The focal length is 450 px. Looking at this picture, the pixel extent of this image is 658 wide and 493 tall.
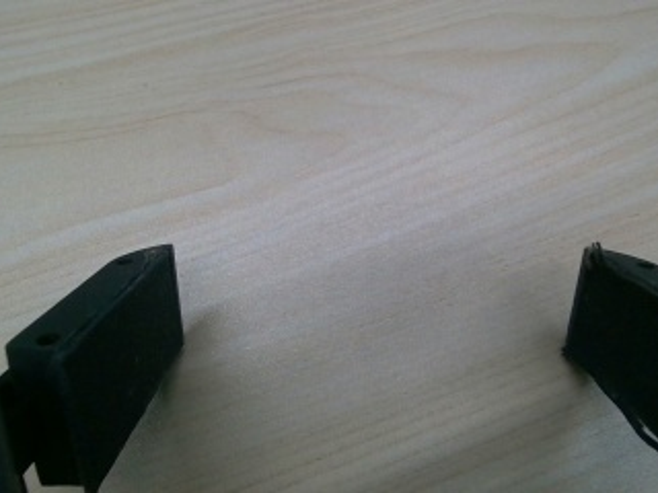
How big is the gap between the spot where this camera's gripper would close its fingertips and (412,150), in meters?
0.039

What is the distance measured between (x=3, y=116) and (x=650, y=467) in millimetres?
190

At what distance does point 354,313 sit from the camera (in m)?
0.104

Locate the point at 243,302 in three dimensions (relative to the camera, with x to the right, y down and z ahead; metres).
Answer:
(-0.020, 0.013, 0.106)

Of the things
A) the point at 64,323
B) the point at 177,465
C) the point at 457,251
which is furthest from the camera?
the point at 457,251

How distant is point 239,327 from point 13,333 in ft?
0.174

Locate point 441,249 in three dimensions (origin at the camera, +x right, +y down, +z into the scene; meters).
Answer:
(0.028, 0.001, 0.111)

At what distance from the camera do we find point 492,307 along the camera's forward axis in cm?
10.4

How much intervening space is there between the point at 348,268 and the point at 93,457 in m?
0.064

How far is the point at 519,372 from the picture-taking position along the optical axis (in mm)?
97

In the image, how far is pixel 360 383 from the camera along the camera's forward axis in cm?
9.7

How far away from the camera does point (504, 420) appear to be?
9.2 centimetres

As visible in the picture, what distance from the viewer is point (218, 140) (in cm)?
13.0

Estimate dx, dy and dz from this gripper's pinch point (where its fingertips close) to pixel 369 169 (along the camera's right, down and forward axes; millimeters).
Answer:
(0, -29, 10)

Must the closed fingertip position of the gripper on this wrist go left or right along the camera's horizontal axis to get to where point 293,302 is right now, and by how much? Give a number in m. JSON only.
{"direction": "left", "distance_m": 0.020}

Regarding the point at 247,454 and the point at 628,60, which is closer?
the point at 247,454

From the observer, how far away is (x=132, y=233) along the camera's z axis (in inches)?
4.57

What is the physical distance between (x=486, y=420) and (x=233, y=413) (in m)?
0.053

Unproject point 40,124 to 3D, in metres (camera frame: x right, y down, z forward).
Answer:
(-0.087, -0.037, 0.135)

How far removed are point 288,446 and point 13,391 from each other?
1.99 inches

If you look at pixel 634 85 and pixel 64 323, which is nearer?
pixel 64 323

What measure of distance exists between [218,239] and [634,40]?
0.148m

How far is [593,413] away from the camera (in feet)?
0.303

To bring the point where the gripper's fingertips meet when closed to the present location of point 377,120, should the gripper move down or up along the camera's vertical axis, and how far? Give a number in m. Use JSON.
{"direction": "up", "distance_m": 0.045}

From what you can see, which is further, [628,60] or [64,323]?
[628,60]

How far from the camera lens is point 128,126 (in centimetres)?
13.3

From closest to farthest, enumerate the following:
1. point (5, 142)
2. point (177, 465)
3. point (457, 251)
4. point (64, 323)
point (64, 323), point (177, 465), point (457, 251), point (5, 142)
